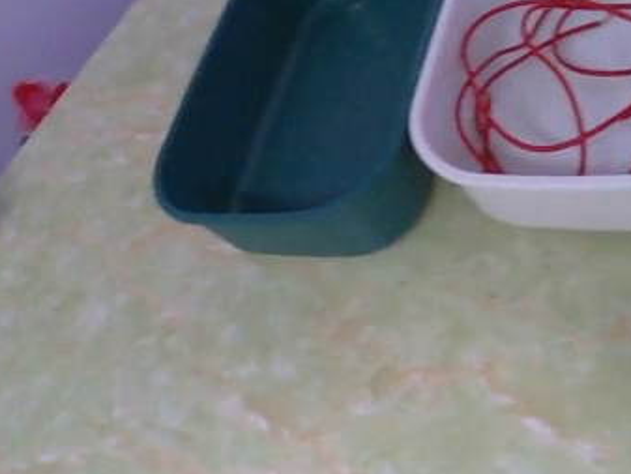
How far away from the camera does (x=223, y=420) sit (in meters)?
0.41

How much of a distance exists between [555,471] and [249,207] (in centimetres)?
25.5

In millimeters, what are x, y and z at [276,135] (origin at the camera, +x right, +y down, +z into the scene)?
(-26, -69, 499)

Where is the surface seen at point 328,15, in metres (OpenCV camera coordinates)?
(0.010, -0.162, 0.536)

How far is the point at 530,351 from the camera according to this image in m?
0.34

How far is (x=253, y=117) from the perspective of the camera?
19.89 inches

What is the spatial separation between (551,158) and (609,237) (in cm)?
5.7

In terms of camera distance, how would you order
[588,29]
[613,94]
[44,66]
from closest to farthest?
1. [613,94]
2. [588,29]
3. [44,66]

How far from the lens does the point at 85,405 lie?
18.42 inches

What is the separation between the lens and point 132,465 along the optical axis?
0.43 m

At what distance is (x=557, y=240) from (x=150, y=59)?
0.41 meters

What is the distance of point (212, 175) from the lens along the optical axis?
0.47 meters

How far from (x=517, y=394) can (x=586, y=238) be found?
0.09 m

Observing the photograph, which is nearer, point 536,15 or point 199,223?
point 199,223

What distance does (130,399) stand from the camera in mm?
451

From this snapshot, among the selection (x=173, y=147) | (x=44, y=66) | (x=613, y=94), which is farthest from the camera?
(x=44, y=66)

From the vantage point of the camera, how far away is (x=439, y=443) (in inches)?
13.33

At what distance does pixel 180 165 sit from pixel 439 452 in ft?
0.76

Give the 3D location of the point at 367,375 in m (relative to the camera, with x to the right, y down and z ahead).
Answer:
(0.028, 0.071, 0.376)

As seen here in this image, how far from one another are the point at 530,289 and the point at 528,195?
0.198 feet

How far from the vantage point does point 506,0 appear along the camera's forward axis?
43.3cm

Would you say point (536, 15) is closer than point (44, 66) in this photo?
Yes

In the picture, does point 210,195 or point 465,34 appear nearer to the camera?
point 465,34
